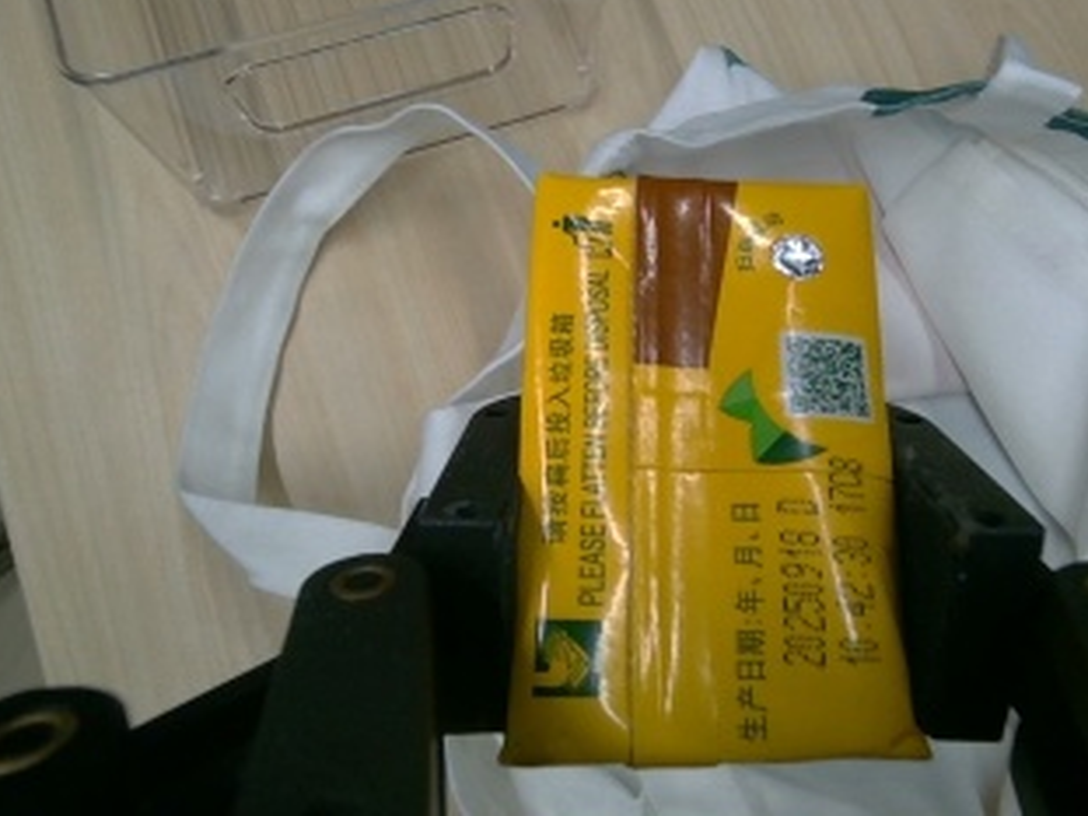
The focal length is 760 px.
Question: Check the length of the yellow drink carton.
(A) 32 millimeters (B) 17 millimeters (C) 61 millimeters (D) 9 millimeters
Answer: (C)

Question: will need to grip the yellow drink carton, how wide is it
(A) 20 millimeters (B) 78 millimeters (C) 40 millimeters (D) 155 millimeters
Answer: (C)

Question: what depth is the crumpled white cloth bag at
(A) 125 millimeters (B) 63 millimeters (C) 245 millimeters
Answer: (C)

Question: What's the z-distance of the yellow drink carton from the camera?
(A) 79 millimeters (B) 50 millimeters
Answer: (A)

